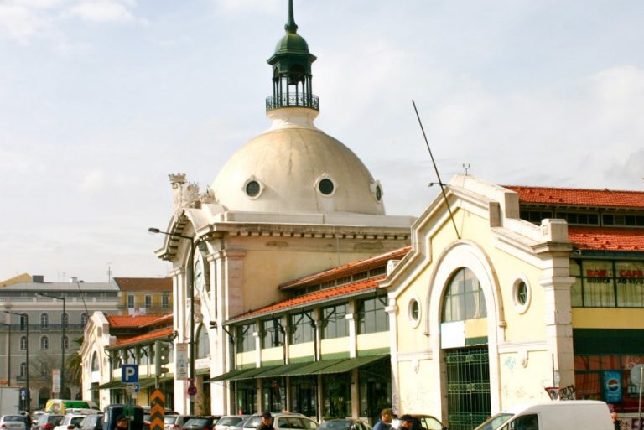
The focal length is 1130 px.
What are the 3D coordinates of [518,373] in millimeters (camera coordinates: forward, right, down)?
(33936, 5873, 4736)

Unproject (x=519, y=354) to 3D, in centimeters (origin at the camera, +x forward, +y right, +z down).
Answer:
(3385, 588, 415)

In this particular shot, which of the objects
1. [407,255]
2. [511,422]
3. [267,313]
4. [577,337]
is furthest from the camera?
[267,313]

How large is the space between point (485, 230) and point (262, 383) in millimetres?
20583

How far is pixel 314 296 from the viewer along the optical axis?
49497mm

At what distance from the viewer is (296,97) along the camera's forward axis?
2596 inches

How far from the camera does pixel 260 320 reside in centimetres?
5420

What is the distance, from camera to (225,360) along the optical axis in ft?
192

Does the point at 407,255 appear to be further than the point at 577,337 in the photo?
Yes

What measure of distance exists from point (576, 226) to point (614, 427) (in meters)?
11.4

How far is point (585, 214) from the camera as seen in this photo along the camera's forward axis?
37878mm

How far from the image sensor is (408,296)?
132 feet

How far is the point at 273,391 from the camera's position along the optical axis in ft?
170

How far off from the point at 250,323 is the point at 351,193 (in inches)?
421

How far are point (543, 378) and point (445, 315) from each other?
6.05m

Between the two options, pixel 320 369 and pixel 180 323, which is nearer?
pixel 320 369

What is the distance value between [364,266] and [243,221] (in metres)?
10.4

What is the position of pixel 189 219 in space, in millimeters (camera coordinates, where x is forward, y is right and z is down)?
(61599, -7199, 228)

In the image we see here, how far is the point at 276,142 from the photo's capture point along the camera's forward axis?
62.7 m

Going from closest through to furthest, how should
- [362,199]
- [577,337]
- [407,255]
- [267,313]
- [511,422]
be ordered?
1. [511,422]
2. [577,337]
3. [407,255]
4. [267,313]
5. [362,199]

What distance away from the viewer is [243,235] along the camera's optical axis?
2340 inches

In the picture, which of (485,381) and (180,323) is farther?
(180,323)

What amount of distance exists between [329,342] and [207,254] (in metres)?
16.2
